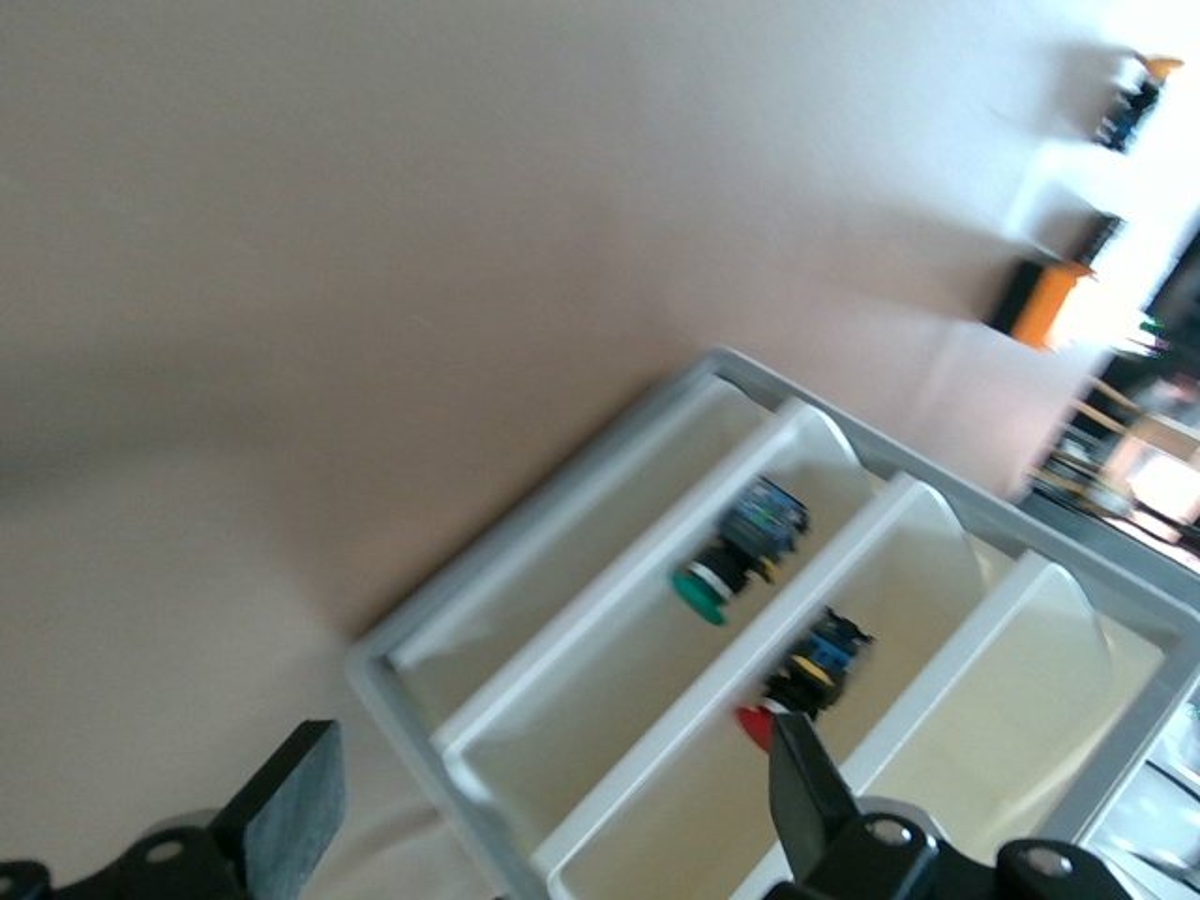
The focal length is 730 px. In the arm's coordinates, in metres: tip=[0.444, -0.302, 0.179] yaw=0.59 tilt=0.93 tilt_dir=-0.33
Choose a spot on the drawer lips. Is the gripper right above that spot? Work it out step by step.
Drawer lips: pixel (659, 749)
Going straight down, the gripper lands at: (256, 356)
Offset right in the image ≈ 0.061 m
Offset up in the image ≈ -0.144 m
Image right, in the arm's axes = (cos(yaw), sin(yaw)) = (cos(0.59), sin(0.59)) = (0.831, 0.556)
Image up, in the arm's axes = (-sin(yaw), cos(yaw)) = (-0.556, 0.831)
Move = offset right × image right + offset up × image up = 0.061 × (0.831, 0.556) + (-0.144) × (-0.556, 0.831) = (0.131, -0.086) m
Target = tip + move = (0.444, -0.302) + (0.131, -0.086) = (0.575, -0.388) m
Length of the move = √(0.131² + (-0.086)²) = 0.157 m
Lined up (within 0.02 m)? 0.157 ≥ 0.02, so no
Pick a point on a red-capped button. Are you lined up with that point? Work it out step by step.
Red-capped button: pixel (799, 687)
Going straight down, the gripper lands at: (256, 356)
Offset right in the image ≈ 0.158 m
Offset up in the image ≈ -0.199 m
Image right, in the arm's axes = (cos(yaw), sin(yaw)) = (cos(0.59), sin(0.59)) = (0.831, 0.556)
Image up, in the arm's axes = (-sin(yaw), cos(yaw)) = (-0.556, 0.831)
Move = offset right × image right + offset up × image up = 0.158 × (0.831, 0.556) + (-0.199) × (-0.556, 0.831) = (0.242, -0.078) m
Target = tip + move = (0.444, -0.302) + (0.242, -0.078) = (0.686, -0.380) m
Length of the move = √(0.242² + (-0.078)²) = 0.254 m
Lined up (within 0.02 m)? 0.254 ≥ 0.02, so no
